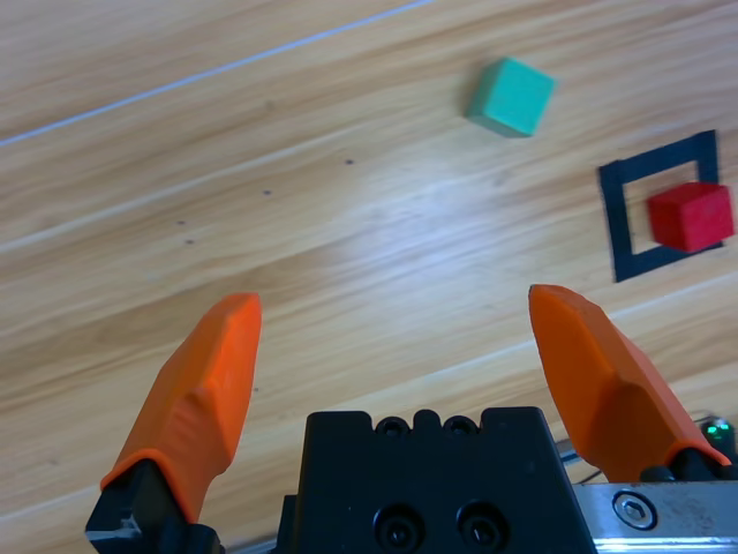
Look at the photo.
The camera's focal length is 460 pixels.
the surface at 23,109 distance from viewpoint: 31.6 centimeters
deeper object, the surface at 728,151 vs the surface at 445,456: The surface at 728,151
the teal-green cube at 511,97 depth (from camera): 30.3 centimeters
the red cube at 690,215 distance from lens: 33.6 centimeters
the surface at 104,331 depth value: 36.4 centimeters
